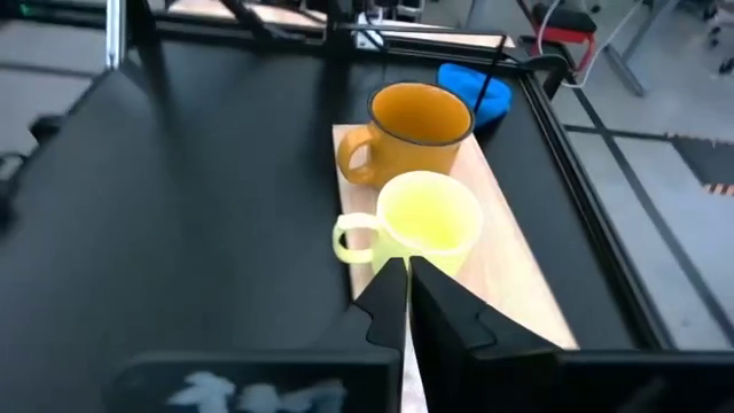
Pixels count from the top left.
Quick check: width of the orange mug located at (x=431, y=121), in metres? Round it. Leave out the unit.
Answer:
0.09
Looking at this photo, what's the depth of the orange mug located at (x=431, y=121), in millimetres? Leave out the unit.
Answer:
411
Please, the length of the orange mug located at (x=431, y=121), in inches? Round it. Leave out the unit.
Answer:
5
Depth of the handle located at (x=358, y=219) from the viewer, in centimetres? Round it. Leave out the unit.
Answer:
30
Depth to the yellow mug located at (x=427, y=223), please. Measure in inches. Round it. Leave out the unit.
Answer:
13
